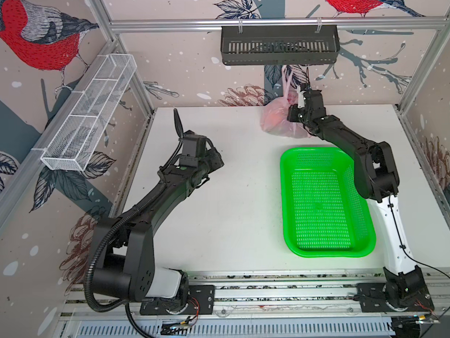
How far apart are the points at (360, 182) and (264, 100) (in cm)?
70.3
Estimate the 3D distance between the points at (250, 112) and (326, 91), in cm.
37.0
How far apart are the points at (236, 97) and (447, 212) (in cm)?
96.4
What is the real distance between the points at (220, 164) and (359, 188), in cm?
40.7
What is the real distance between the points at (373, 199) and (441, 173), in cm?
54.7
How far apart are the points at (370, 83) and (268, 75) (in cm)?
46.7
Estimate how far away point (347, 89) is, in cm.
124.5
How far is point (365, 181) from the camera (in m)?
0.655
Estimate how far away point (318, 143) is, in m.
1.123
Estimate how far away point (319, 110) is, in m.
0.890
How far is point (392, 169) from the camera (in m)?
0.665
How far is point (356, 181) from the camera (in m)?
0.691
